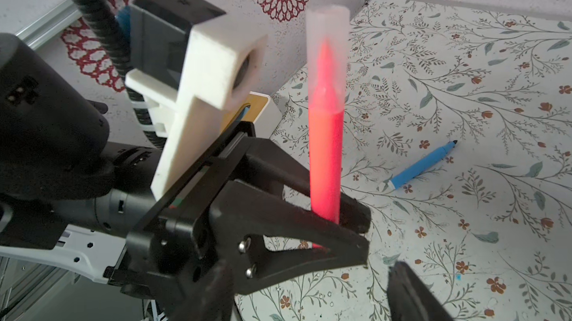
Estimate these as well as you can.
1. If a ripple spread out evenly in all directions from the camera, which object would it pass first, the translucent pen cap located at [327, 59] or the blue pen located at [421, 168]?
The translucent pen cap
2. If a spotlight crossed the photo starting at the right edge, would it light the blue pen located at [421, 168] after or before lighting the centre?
Before
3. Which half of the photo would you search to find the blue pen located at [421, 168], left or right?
Right
